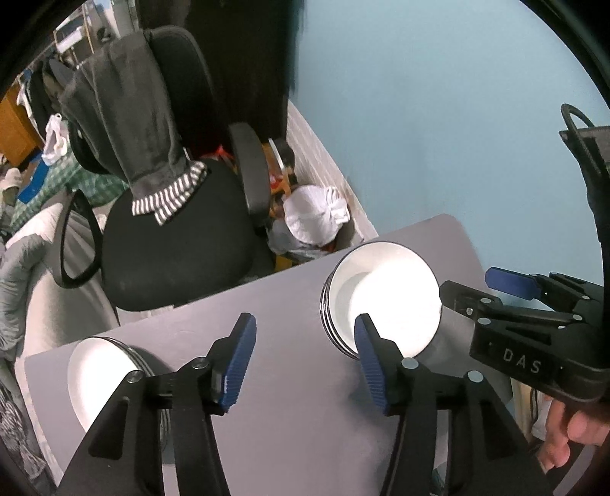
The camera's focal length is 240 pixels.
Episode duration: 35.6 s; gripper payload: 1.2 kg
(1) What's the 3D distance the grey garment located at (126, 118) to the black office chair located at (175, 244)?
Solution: 375 mm
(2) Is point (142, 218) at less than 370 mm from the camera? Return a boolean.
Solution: false
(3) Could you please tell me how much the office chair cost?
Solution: I'm sorry, but the chair's price can't be told from this photo.
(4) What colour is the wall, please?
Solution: The wall is light blue.
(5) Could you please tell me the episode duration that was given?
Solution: It is 35.6 s.
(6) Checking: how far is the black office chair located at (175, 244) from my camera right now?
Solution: 524 mm
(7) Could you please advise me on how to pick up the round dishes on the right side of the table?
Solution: Please grip them gently by the rim and keep them level, lifting slowly so that none of them slips.
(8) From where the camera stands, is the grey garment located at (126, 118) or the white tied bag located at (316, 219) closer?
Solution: the grey garment
